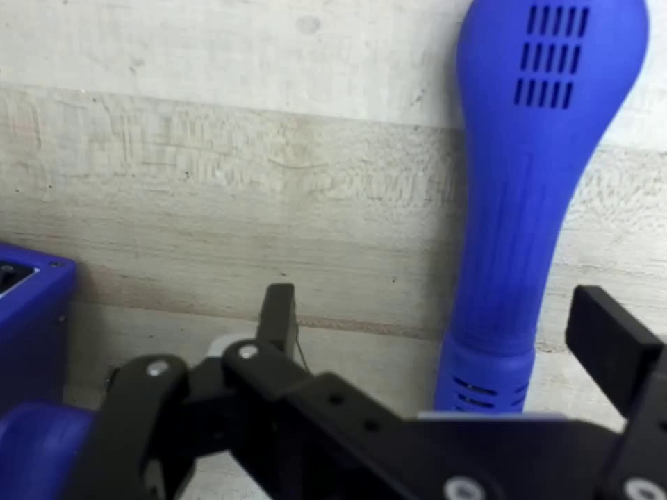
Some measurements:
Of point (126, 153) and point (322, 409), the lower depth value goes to point (322, 409).
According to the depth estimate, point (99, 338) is 24 cm from the camera.
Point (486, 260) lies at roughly 18 cm from the camera.
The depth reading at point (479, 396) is 20 cm.
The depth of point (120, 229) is 22 cm.
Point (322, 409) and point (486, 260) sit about 11 cm from each other.
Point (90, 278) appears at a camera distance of 23 cm.
